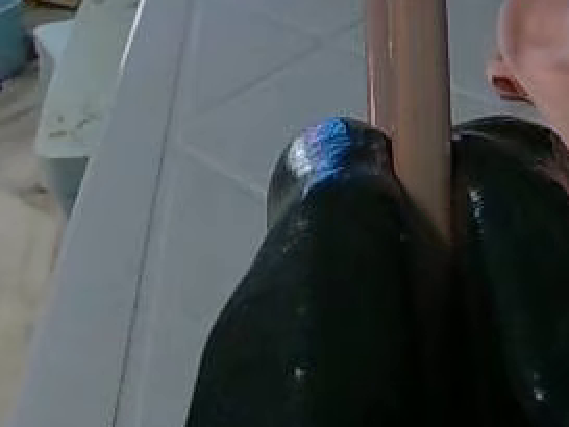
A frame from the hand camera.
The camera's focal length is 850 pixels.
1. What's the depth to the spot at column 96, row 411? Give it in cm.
22 centimetres
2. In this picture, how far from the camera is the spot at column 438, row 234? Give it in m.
0.08 metres
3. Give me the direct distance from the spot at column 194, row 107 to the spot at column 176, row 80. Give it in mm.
29 millimetres
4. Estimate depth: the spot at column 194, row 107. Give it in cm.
36 centimetres
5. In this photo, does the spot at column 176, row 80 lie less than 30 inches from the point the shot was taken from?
yes
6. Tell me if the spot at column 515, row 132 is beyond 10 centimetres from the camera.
no
